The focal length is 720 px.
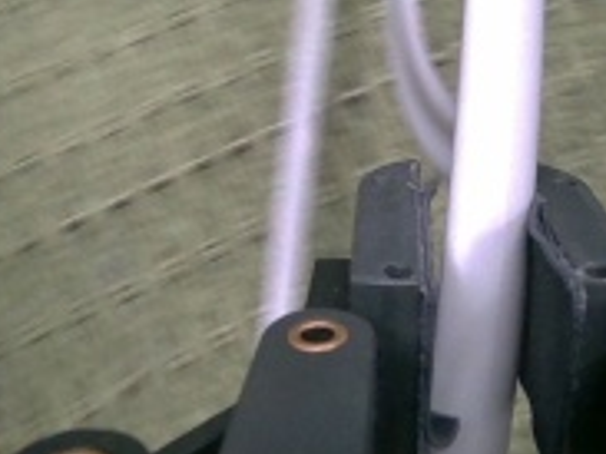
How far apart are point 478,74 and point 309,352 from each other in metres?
0.04

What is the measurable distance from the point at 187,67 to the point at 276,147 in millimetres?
37

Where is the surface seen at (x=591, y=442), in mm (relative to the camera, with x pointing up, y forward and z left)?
(-23, 74, -31)

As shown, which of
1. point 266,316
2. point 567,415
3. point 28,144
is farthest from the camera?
point 28,144

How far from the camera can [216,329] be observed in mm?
197

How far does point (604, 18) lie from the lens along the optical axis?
204 mm

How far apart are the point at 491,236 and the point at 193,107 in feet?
0.46

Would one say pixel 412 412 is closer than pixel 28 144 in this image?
Yes

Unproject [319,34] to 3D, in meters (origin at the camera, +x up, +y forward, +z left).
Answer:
(0.058, 0.213, -0.005)

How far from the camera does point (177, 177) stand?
20.7 cm

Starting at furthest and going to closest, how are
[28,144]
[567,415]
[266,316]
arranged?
1. [28,144]
2. [266,316]
3. [567,415]

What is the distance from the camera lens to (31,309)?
203 millimetres

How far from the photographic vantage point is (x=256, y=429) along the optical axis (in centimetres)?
6.1

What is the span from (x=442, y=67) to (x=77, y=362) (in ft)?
0.42

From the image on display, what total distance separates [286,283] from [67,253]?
0.06 meters

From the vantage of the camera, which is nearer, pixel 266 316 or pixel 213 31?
pixel 266 316

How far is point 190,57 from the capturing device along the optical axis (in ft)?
0.71

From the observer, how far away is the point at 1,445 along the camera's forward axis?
0.20 m

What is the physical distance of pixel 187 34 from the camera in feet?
0.71

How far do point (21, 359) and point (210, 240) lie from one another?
57 millimetres

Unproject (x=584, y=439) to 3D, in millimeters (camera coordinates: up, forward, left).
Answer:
(-23, 75, -30)

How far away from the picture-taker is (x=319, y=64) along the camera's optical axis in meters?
0.21

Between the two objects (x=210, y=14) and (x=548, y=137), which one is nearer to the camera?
(x=548, y=137)
